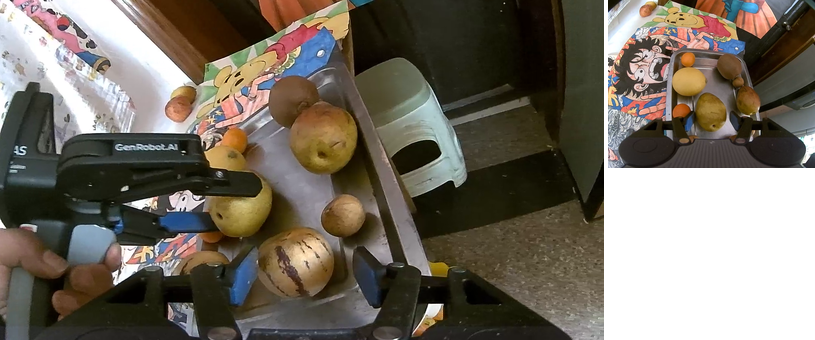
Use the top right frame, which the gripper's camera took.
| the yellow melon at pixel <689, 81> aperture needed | 2.3in |
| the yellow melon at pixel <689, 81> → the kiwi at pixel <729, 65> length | 4.0in |
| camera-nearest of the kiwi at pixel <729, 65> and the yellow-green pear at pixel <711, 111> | the yellow-green pear |
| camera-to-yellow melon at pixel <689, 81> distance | 6.2in |
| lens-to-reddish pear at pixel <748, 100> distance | 7.0in |
